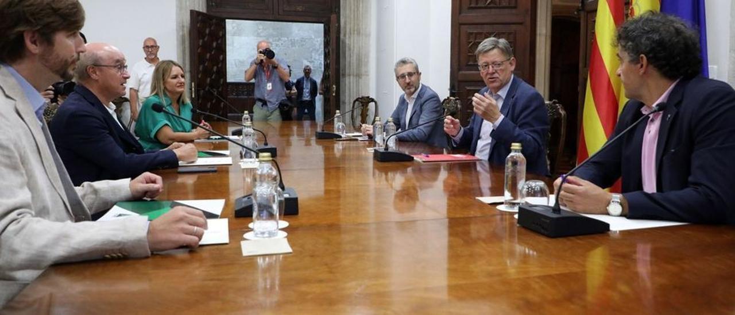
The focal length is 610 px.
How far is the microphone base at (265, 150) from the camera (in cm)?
314.4
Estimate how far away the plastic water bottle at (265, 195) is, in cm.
151.6
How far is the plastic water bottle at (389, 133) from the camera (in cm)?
391.0
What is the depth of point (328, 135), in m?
4.31
